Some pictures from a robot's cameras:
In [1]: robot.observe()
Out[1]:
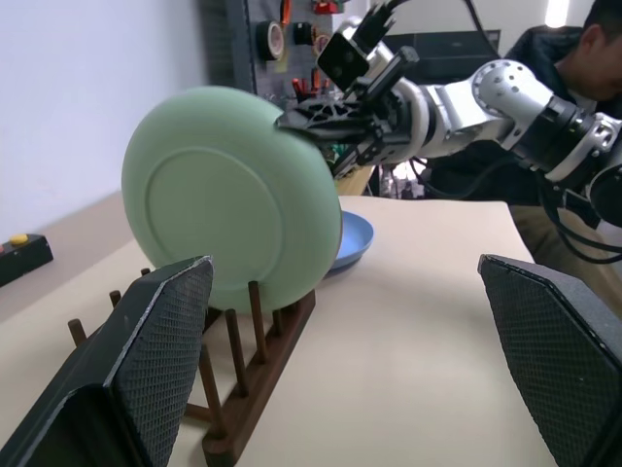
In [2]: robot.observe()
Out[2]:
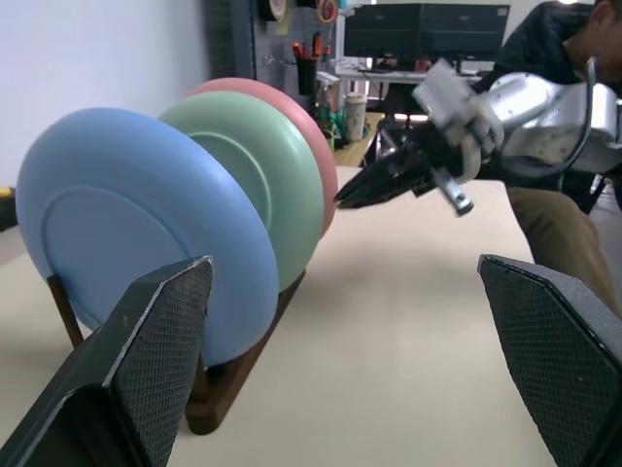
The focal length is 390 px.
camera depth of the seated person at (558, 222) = 82.7 centimetres
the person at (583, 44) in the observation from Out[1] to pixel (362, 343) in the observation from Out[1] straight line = 94.6 centimetres
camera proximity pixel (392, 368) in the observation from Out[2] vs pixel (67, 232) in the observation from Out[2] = pixel (67, 232) in the observation from Out[2]
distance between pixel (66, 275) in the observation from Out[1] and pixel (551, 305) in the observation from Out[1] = 56.8 centimetres
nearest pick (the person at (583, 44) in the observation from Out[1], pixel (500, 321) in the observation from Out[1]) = pixel (500, 321) in the observation from Out[1]
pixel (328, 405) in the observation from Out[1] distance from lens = 29.1 centimetres
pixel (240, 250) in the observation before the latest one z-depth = 30.6 centimetres
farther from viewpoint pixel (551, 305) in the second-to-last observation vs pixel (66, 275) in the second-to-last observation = pixel (66, 275) in the second-to-last observation
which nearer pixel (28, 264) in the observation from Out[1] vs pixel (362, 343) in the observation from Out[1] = pixel (362, 343) in the observation from Out[1]
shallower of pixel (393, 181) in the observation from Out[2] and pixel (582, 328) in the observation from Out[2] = pixel (582, 328) in the observation from Out[2]
